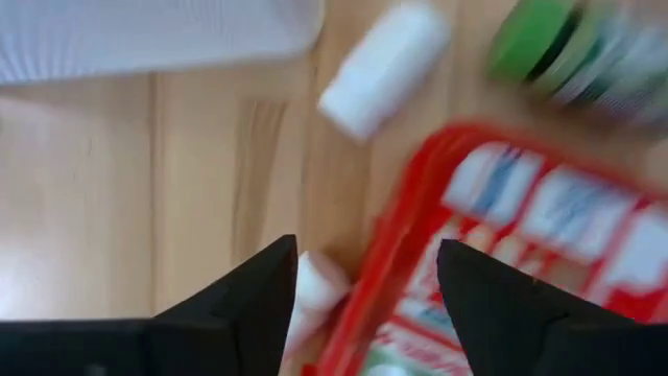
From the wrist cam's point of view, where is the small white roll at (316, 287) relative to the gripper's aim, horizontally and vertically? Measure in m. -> 0.023 metres to the left, then 0.069 metres down.
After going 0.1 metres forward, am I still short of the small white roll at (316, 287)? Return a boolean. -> False
